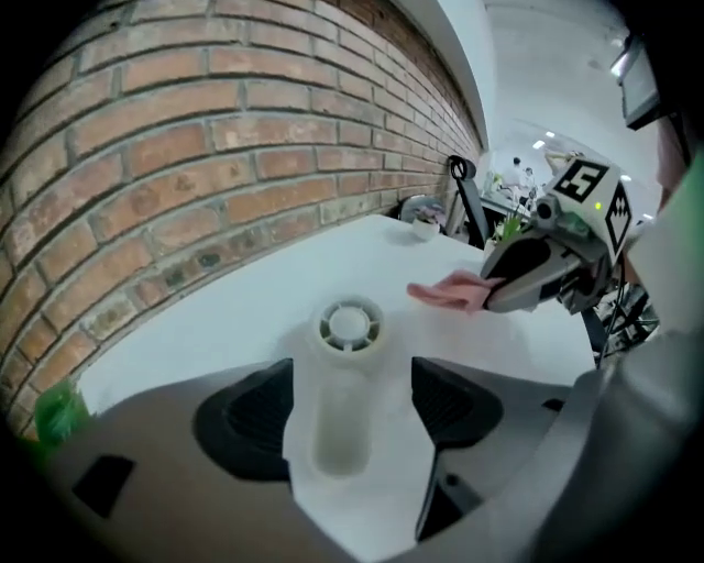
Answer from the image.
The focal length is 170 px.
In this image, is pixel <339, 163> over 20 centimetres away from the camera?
Yes
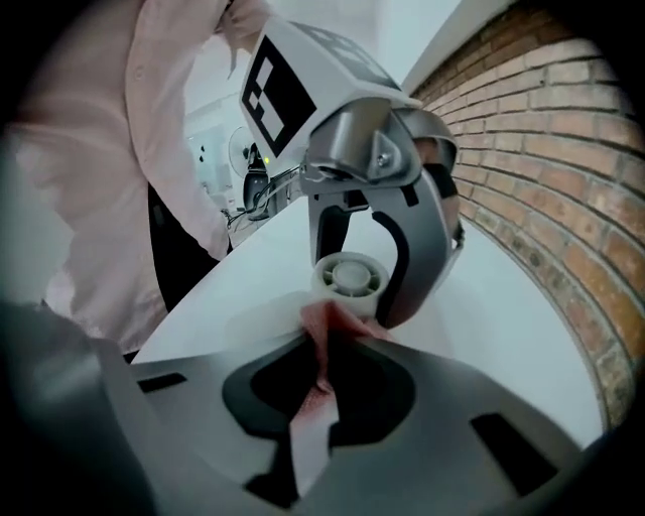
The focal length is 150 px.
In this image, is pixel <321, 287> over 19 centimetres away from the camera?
No
